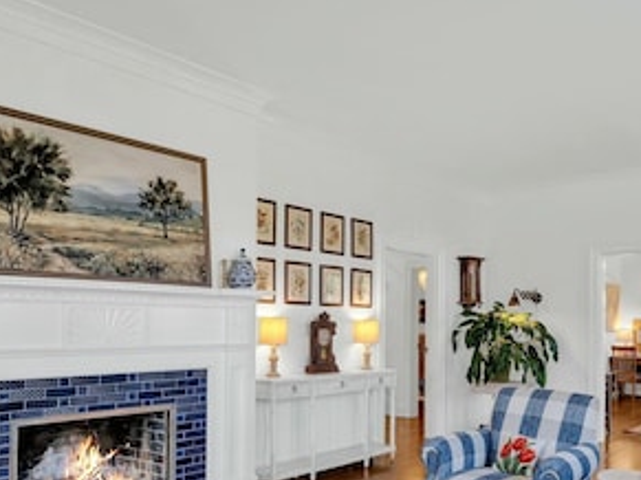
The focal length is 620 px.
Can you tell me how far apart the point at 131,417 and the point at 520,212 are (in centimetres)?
466

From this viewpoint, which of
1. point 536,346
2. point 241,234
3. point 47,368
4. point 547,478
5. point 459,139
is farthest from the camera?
point 536,346

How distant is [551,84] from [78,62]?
2800mm

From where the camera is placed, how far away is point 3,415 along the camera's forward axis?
3246mm

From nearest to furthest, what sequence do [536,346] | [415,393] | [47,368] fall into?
1. [47,368]
2. [536,346]
3. [415,393]

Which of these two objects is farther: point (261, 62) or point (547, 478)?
point (261, 62)

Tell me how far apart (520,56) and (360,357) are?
2905 millimetres

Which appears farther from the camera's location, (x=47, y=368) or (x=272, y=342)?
(x=272, y=342)

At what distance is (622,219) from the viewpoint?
5.95 m

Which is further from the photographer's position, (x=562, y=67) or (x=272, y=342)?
(x=272, y=342)

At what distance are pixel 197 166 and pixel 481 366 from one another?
363cm

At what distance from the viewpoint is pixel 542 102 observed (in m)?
4.32

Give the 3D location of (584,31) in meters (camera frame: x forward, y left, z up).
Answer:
(3.28, -1.40, 1.08)

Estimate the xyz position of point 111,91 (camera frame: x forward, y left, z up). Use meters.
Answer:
(3.87, 1.15, 0.81)

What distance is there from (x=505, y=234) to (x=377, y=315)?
215cm

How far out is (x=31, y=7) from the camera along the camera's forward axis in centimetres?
347

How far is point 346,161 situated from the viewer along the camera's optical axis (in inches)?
221

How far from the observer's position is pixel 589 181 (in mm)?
6207

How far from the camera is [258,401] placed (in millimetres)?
4547

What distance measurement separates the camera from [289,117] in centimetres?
491

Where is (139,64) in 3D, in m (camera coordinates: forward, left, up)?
(3.95, 1.01, 0.99)

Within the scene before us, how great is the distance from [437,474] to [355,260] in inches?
107

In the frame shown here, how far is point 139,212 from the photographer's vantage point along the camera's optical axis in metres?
3.87
